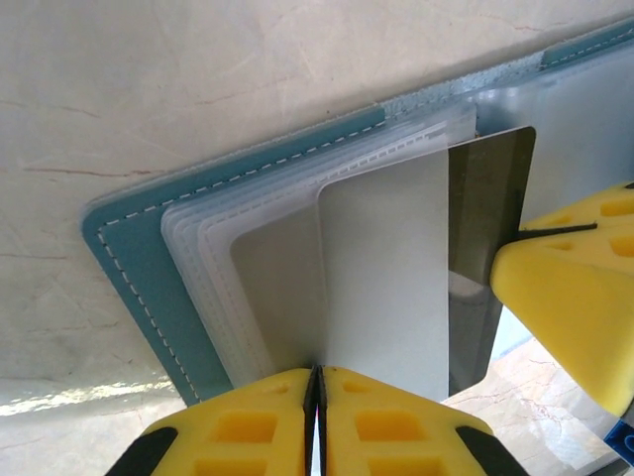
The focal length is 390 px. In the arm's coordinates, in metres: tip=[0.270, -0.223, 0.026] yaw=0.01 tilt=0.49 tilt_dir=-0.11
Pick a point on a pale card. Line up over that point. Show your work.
Pale card: at (386, 268)
Where the gripper would land: (293, 354)
Gap right in the image ≈ 0.017 m
Gap up in the image ≈ 0.028 m
Image right, in the arm's axes = (cos(yaw), sin(yaw)) = (cos(0.01), sin(0.01)) = (1.000, 0.010)
Image up, in the arm's axes = (-sin(yaw), cos(yaw)) = (-0.010, 1.000)
Move = gap right · image right + gap up · image up = 0.017 · (1.000, 0.010) + 0.028 · (-0.010, 1.000) = (0.017, 0.028) m
New position = tip + move = (0.270, -0.223) + (0.017, 0.028) = (0.287, -0.195) m
Distance to move = √(0.017² + 0.028²) = 0.033 m
Lined up to begin with (within 0.02 m)? 0.033 ≥ 0.02, so no
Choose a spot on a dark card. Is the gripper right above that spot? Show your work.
Dark card: at (490, 217)
Where the gripper would land: (293, 354)
Gap right in the image ≈ 0.045 m
Gap up in the image ≈ 0.036 m
Image right, in the arm's axes = (cos(yaw), sin(yaw)) = (cos(0.01), sin(0.01)) = (1.000, 0.010)
Image up, in the arm's axes = (-sin(yaw), cos(yaw)) = (-0.010, 1.000)
Move = gap right · image right + gap up · image up = 0.045 · (1.000, 0.010) + 0.036 · (-0.010, 1.000) = (0.045, 0.036) m
New position = tip + move = (0.270, -0.223) + (0.045, 0.036) = (0.315, -0.187) m
Distance to move = √(0.045² + 0.036²) = 0.058 m
Lined up (within 0.02 m)? 0.058 ≥ 0.02, so no
